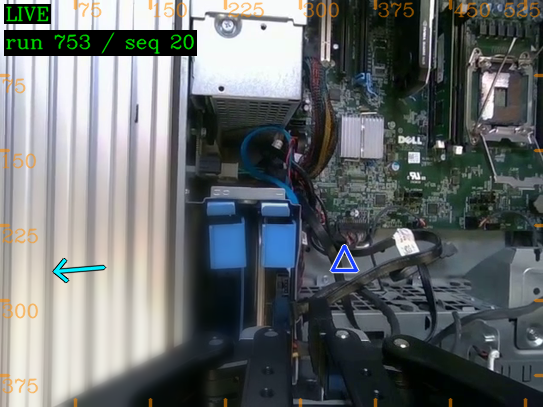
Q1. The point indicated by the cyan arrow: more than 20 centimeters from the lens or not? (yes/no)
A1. Yes.

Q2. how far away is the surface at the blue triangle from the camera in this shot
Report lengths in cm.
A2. 36 centimeters from the camera.

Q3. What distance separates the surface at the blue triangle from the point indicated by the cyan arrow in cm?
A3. Approximately 30 centimeters.

